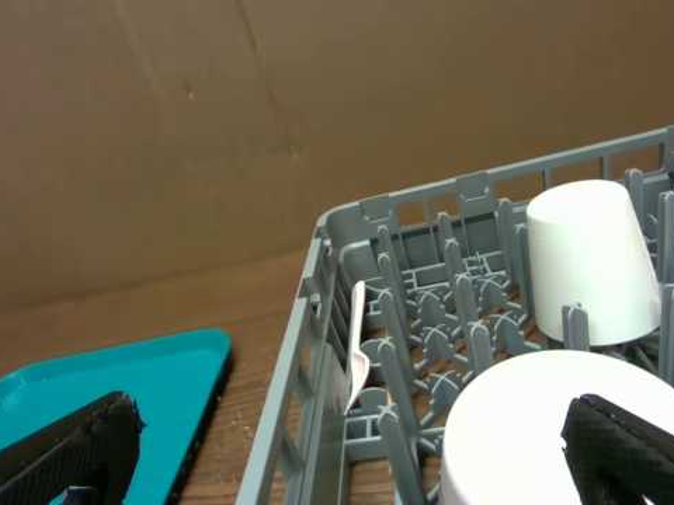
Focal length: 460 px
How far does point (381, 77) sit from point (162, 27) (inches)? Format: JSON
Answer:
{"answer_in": 10.5}
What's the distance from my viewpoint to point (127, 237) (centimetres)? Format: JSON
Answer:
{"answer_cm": 68.2}
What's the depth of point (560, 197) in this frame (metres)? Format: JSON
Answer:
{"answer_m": 0.277}
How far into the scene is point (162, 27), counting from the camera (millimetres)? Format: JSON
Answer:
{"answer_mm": 541}
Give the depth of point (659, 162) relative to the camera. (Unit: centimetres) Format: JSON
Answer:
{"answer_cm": 40.0}
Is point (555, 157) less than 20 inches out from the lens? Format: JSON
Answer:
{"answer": true}
